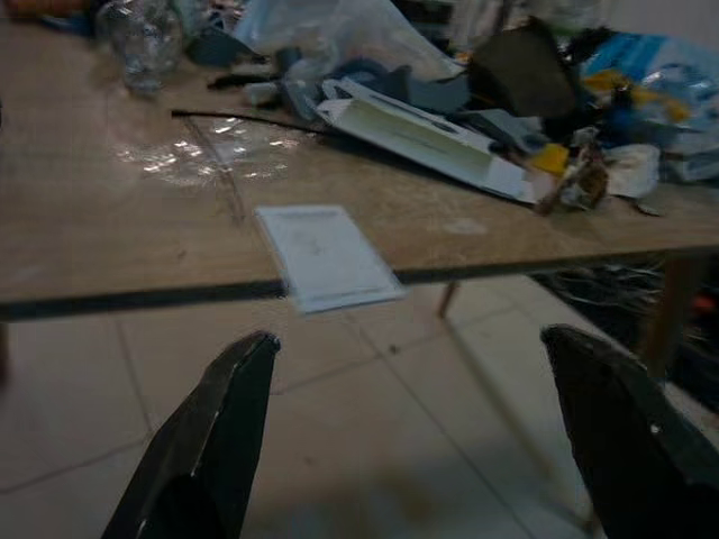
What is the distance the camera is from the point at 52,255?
225 mm

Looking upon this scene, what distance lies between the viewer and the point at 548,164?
17.07 inches

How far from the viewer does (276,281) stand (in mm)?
243

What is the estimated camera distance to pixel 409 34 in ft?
1.665

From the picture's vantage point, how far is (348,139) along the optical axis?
17.30 inches

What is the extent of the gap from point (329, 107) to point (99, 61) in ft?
0.879

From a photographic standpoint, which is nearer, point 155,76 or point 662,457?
point 662,457

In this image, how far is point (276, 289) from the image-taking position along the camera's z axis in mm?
245

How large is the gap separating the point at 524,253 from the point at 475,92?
0.321m

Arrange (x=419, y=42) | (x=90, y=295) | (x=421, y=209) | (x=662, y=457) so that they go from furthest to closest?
(x=419, y=42), (x=421, y=209), (x=90, y=295), (x=662, y=457)

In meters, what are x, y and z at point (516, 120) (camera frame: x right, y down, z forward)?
(0.166, -0.163, 0.493)

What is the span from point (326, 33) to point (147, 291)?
14.39 inches

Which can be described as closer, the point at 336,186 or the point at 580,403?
the point at 580,403

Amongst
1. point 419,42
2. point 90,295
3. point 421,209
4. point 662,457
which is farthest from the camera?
point 419,42

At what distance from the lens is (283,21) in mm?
489

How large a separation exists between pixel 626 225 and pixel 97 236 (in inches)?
16.03

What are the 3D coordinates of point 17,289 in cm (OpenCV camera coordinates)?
(-15.2, 0.8, 20.2)

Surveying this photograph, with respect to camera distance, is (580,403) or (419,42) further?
(419,42)

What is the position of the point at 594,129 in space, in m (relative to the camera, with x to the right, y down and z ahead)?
(0.247, -0.151, 0.483)

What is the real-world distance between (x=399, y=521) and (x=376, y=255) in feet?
2.697

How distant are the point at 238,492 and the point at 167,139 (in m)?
0.351

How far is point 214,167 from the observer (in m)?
0.340

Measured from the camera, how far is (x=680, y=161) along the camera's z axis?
536 mm
